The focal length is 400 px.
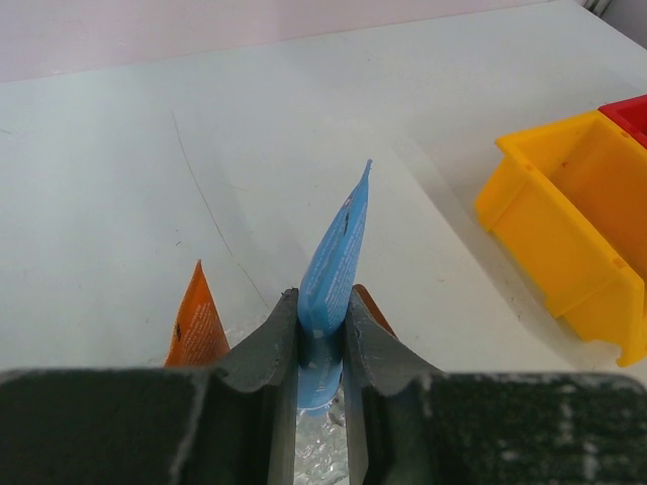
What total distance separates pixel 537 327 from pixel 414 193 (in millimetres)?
153

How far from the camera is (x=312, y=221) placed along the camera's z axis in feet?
1.104

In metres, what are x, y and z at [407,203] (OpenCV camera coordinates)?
(0.074, -0.038, 0.359)

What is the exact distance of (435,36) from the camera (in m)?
0.533

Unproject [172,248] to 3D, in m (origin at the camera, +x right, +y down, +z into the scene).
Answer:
(-0.120, 0.002, 0.307)

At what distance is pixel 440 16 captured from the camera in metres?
0.565

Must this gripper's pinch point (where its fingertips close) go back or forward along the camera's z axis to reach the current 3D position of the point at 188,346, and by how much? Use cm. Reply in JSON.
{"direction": "back", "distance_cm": 3.6}

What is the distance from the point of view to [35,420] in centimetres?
3.2

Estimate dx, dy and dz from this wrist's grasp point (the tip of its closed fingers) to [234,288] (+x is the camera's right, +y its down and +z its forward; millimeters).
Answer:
(-67, 14, 144)

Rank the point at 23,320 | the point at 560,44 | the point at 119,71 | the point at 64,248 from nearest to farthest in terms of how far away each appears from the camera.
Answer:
the point at 23,320 → the point at 64,248 → the point at 119,71 → the point at 560,44

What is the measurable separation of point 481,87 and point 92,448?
536 mm

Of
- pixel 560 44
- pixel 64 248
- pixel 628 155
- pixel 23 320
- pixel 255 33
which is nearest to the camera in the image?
pixel 23 320

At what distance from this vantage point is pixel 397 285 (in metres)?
0.311

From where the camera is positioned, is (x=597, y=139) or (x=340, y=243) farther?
(x=597, y=139)

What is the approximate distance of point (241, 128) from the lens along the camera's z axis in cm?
39.0

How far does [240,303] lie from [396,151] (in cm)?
22.1

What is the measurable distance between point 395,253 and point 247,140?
18.0cm

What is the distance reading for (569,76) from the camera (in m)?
0.517

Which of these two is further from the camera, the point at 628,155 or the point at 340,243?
the point at 628,155

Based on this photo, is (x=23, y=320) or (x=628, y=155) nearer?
(x=23, y=320)

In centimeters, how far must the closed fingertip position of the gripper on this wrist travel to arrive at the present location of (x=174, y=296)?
17.5

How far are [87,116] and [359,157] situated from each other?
265 millimetres

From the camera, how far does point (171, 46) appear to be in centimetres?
43.4

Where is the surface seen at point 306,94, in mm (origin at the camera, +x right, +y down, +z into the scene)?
(-22, -166, 432)

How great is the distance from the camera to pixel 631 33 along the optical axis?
65.3 cm

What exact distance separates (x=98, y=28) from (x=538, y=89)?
50.3 cm

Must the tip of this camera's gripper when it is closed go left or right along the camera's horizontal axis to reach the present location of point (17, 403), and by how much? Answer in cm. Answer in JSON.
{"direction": "left", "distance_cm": 2.4}
